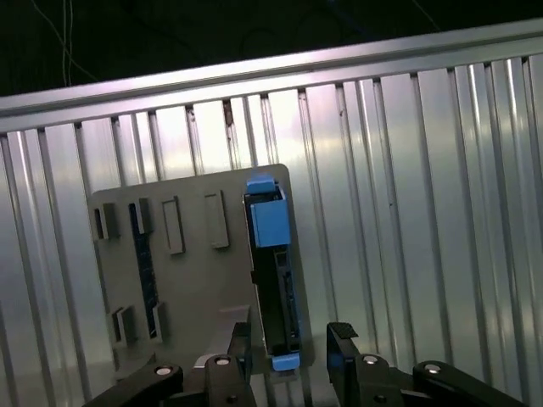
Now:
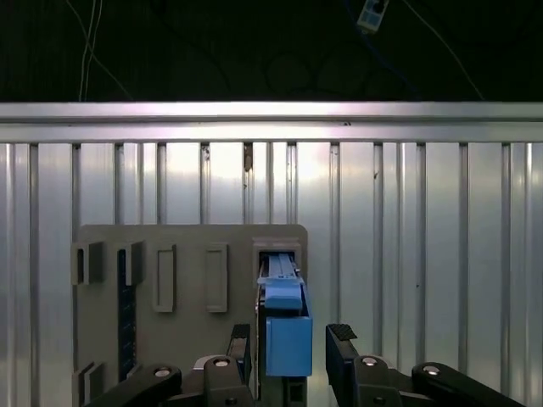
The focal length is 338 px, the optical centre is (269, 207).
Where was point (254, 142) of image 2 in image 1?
[231, 98]
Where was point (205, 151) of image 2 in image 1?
[190, 113]
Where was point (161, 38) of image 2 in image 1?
[135, 34]
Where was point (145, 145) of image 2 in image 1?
[137, 115]
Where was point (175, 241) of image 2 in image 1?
[175, 192]
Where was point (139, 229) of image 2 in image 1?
[143, 187]
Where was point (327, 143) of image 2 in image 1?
[295, 91]
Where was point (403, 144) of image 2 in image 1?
[361, 82]
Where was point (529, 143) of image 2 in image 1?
[471, 65]
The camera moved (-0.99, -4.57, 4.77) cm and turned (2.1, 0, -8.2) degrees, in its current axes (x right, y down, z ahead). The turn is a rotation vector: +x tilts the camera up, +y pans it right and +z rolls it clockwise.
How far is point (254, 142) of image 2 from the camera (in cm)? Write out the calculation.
Match in image 1: (231, 98)
Lens distortion: small
With the camera's turn undone = (231, 98) rotated by (-2.1, 0, 8.2) degrees = (246, 107)
Disparity in y = 107 - 142 = -35 px
Pixels from centre = 107 - 207 = -100 px
Depth = (focal length × move down - pixels from centre × move ahead) / disparity = (338 × (-4.57) - (-100) × 4.77) / (-35) = (-1544.66 - (-477)) / (-35) = -1067.66 / (-35) = 30.5 cm
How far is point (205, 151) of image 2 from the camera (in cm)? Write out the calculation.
Match in image 1: (190, 113)
Lens distortion: small
With the camera's turn undone = (190, 113) rotated by (-2.1, 0, 8.2) degrees = (204, 116)
Disparity in y = 116 - 151 = -35 px
Pixels from centre = 116 - 207 = -91 px
Depth = (focal length × move down - pixels from centre × move ahead) / disparity = (338 × (-4.57) - (-91) × 4.77) / (-35) = (-1544.66 - (-434.07)) / (-35) = -1110.59 / (-35) = 31.7 cm
